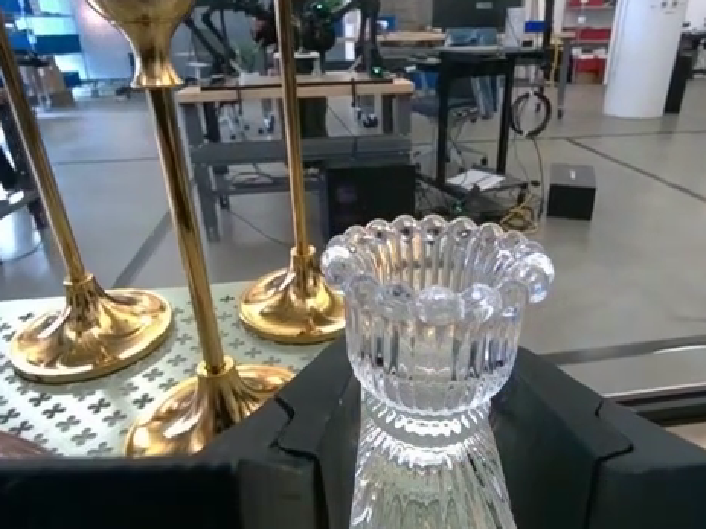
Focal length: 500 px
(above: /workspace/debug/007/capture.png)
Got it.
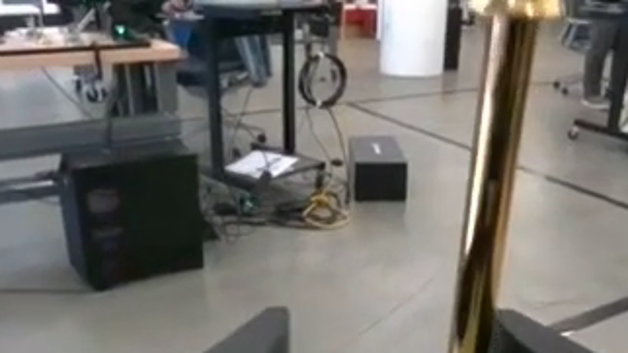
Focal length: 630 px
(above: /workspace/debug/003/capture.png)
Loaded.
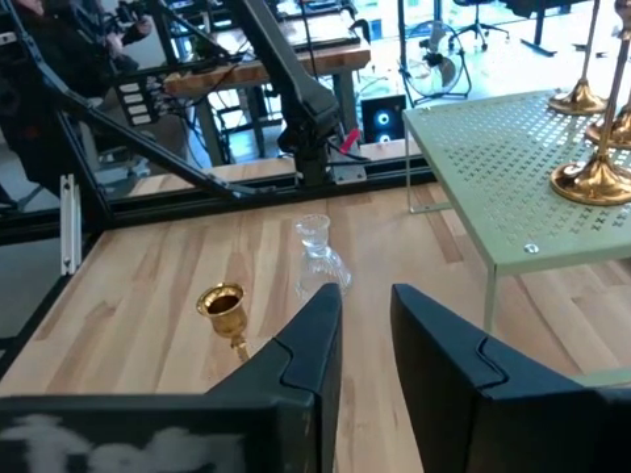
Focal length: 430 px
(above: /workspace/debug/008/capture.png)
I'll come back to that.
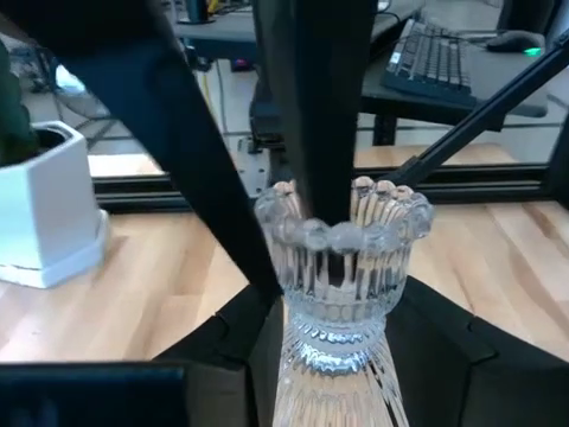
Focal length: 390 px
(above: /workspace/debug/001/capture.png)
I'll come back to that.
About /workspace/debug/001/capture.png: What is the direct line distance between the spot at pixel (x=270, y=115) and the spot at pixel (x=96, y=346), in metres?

0.29 m

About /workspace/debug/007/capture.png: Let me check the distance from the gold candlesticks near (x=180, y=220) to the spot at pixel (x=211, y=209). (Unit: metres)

2.84 m

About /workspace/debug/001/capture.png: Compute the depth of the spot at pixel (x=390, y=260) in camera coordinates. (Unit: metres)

0.08 m

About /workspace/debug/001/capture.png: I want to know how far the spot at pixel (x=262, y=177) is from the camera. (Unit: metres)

0.50 m

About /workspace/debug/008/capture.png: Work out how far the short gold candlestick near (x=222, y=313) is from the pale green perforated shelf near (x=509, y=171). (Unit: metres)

0.28 m

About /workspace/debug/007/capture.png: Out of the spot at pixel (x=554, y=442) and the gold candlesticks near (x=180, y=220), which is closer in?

The spot at pixel (x=554, y=442)

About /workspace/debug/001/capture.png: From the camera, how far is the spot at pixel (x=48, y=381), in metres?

0.04 m

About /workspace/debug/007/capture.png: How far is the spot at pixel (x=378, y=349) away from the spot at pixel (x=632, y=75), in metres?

5.90 m

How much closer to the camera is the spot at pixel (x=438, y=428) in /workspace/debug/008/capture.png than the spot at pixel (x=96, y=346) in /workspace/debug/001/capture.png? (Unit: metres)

0.28 m

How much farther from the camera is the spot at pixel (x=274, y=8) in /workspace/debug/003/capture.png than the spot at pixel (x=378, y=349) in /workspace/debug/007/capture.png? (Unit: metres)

2.96 m

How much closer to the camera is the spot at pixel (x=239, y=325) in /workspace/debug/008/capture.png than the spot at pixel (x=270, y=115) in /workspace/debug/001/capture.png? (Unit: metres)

0.13 m

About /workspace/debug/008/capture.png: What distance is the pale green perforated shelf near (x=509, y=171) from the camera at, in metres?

0.38 m

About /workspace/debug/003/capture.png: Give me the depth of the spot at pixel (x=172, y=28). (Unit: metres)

3.20 m

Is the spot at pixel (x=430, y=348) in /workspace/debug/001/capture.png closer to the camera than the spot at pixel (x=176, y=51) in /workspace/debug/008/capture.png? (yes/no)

Yes

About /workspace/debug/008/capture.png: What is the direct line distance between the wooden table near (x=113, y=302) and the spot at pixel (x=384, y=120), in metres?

1.91 m

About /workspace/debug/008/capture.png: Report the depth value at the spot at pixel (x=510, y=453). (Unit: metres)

0.05 m

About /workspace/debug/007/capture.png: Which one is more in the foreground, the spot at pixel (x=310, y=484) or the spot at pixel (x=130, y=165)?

The spot at pixel (x=310, y=484)

